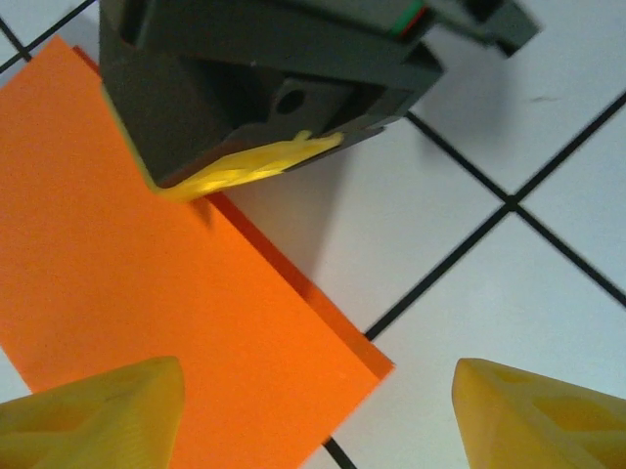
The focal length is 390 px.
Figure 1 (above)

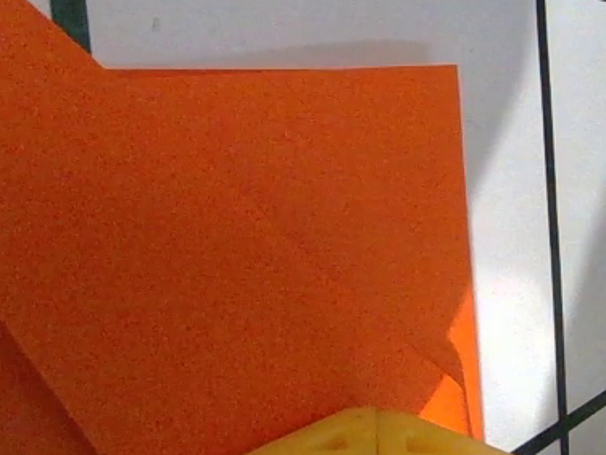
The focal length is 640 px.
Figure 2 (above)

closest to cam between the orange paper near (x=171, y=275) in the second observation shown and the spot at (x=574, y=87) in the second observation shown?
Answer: The orange paper near (x=171, y=275) in the second observation shown
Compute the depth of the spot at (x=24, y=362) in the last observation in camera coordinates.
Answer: 6.6 centimeters
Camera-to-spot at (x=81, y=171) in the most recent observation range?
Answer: 6.8 centimeters
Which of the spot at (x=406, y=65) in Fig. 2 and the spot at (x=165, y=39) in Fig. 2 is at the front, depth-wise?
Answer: The spot at (x=165, y=39) in Fig. 2
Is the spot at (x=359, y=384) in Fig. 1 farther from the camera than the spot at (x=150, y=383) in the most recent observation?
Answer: Yes
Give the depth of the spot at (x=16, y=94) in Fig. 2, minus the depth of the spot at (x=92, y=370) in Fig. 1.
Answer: -7.3 centimeters
